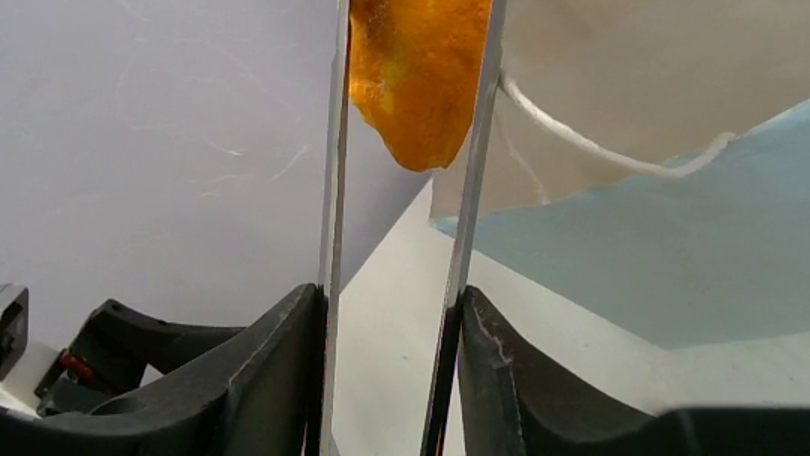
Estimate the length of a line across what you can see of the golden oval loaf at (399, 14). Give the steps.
True size ≈ 3.5 cm
Opposite edges: (350, 12), (488, 18)
Size in the image = √((488 - 350)² + (18 - 12)²) = 138 px
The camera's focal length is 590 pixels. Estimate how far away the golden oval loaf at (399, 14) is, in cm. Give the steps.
Depth = focal length × true size / size in the image = 590 × 3.5 / 138 = 15.0 cm
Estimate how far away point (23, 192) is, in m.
0.581
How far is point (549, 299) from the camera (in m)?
0.543
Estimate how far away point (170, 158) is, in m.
0.623
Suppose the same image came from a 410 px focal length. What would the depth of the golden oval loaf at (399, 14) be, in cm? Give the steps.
Depth = focal length × true size / size in the image = 410 × 3.5 / 138 = 10.4 cm
